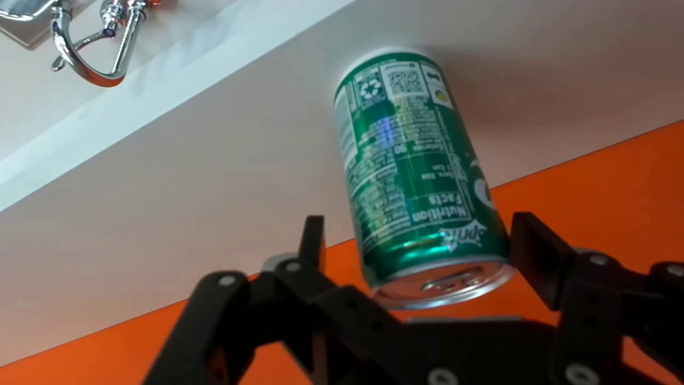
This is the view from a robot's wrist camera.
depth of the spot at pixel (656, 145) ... 26.5 cm
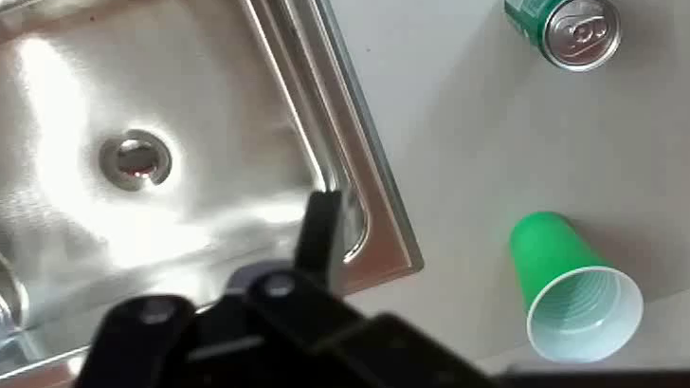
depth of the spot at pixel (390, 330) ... 9.6 cm
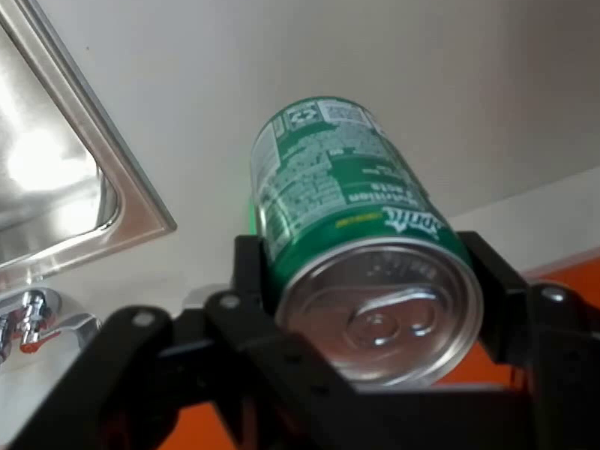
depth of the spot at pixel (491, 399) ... 9.7 cm
